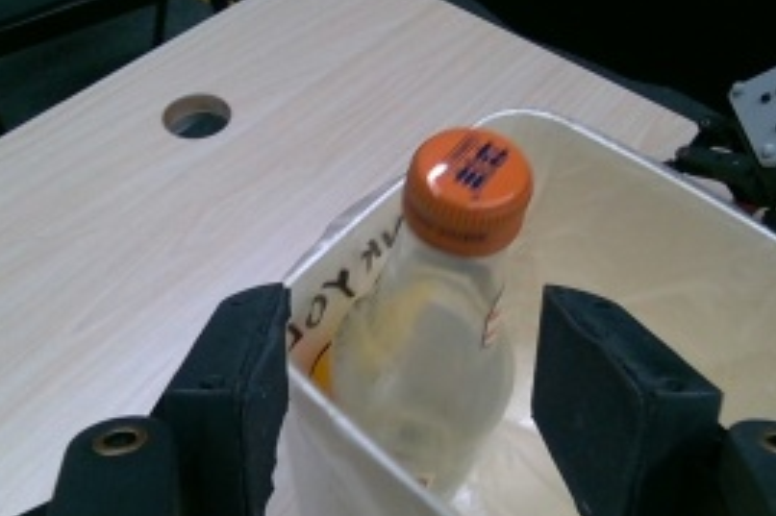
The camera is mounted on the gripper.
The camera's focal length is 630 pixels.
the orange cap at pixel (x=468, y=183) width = 2.7 centimeters.
